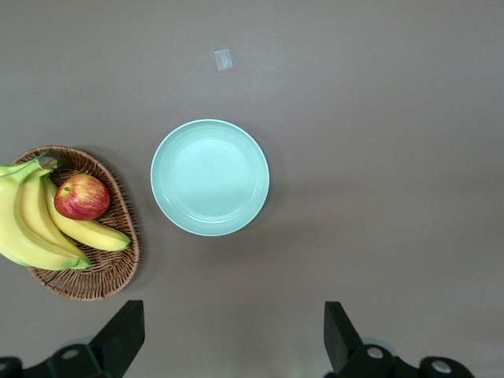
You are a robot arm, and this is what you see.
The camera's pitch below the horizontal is 78 deg.
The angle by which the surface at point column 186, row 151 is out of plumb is 86 deg.
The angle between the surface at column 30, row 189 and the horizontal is 50 deg.
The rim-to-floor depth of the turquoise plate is 0.8 inches.
